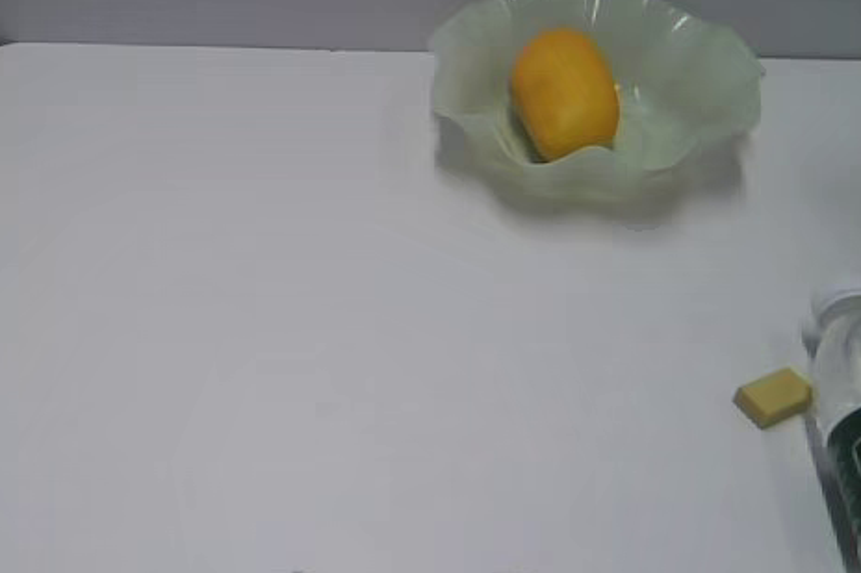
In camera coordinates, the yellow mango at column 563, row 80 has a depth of 56 cm.
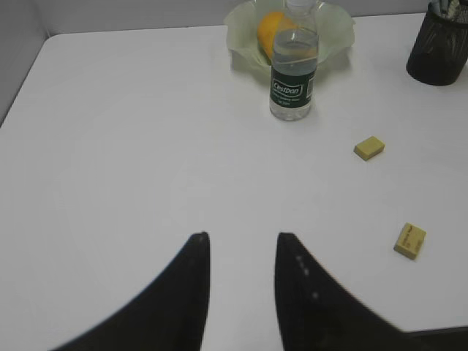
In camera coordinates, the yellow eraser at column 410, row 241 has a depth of 37 cm.
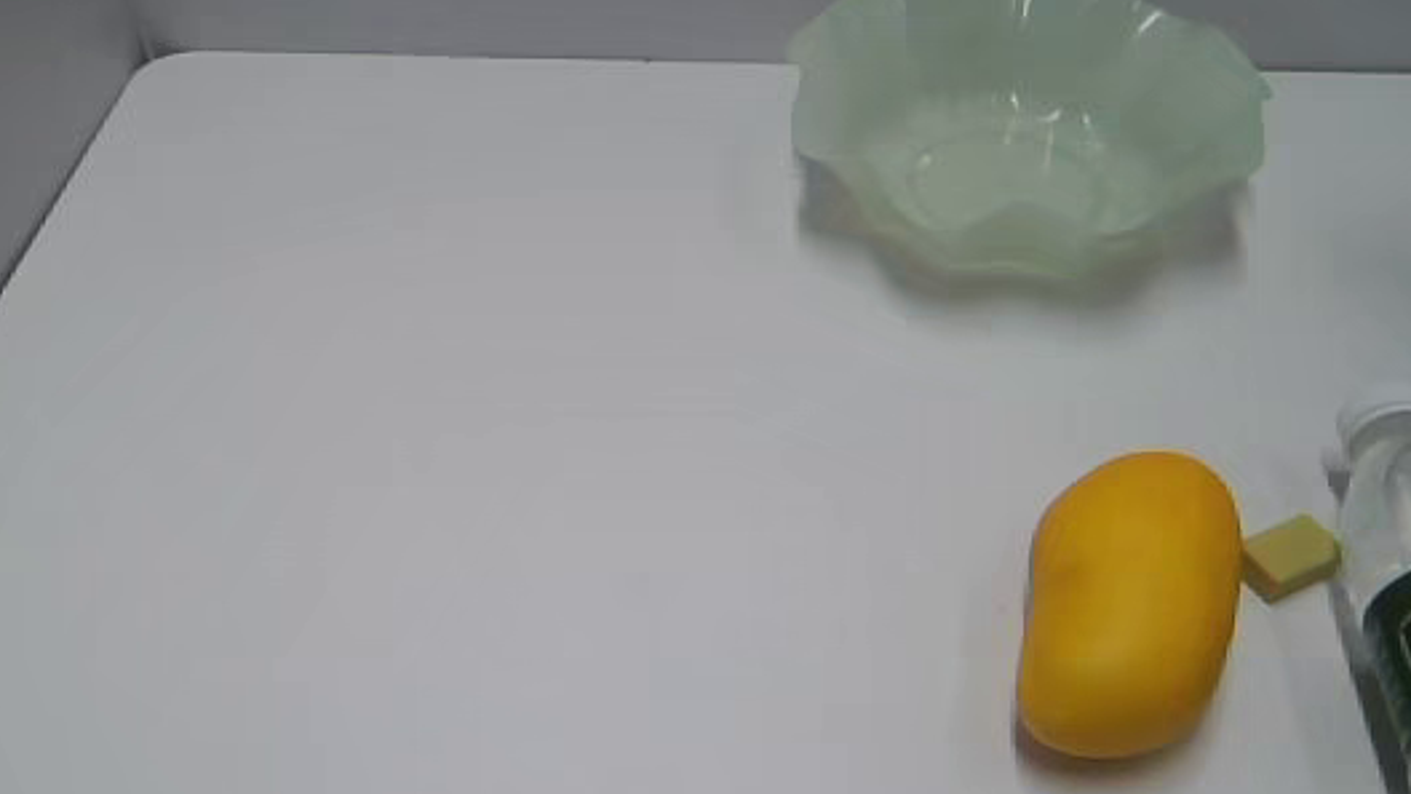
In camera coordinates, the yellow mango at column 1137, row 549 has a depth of 40 cm.
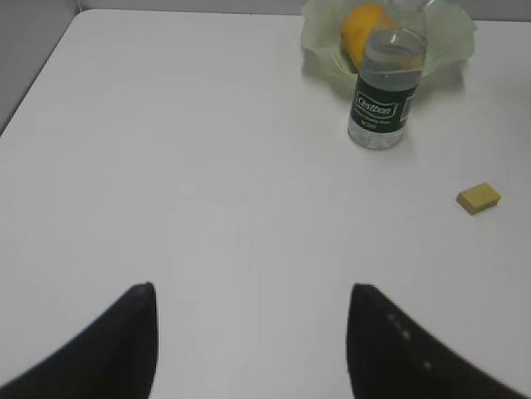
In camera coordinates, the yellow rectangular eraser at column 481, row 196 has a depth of 43 cm.
